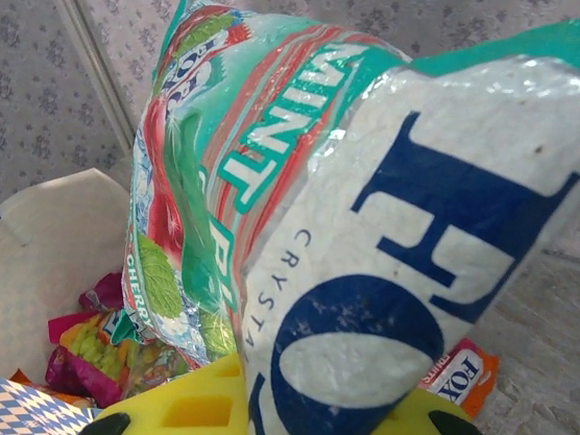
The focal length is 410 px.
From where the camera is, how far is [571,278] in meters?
0.583

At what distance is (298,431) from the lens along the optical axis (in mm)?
53

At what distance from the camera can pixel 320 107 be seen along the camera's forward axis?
0.060 m

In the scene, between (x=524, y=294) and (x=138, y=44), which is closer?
(x=524, y=294)

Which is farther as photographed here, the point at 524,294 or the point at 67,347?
the point at 524,294

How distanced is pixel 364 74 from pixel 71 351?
0.450 m

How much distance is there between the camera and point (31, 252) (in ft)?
1.361

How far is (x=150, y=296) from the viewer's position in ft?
0.384

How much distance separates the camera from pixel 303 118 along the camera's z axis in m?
0.061

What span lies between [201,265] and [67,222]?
394mm

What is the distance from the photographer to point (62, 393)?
1.278 feet

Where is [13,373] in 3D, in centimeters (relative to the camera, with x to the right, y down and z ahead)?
(-28.2, 16.0, 40.2)

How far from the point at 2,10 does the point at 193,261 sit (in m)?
0.762

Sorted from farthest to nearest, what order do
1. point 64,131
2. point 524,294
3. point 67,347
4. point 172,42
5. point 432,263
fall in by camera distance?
point 64,131 > point 524,294 > point 67,347 > point 172,42 > point 432,263

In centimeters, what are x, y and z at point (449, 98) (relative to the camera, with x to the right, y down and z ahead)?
(1.9, -1.4, 4.9)

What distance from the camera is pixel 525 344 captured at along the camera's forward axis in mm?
524

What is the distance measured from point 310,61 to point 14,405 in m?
0.339

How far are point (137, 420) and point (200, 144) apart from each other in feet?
0.159

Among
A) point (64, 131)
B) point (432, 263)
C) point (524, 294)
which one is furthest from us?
point (64, 131)

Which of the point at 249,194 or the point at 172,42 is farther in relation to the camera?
the point at 172,42

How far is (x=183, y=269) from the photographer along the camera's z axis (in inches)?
4.13

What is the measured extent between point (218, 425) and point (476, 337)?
0.548 metres

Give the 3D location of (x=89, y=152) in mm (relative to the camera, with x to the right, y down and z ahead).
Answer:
(-429, -138, 849)
